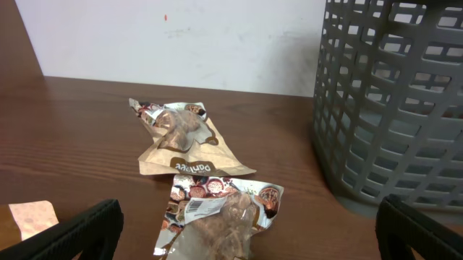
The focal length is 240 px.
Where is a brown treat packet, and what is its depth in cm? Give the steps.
Position in the image: (222, 209)
Opposite edges: (164, 216), (270, 223)
Span in the image = sqrt((270 - 164)^2 + (223 - 216)^2) = 106 px
Real span: about 11.9 cm
Distance from the camera = focal length * real span / span in the image = 240 * 11.9 / 106 = 26.9 cm
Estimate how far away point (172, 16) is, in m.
0.539
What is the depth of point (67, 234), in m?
0.065
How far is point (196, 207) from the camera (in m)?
0.269
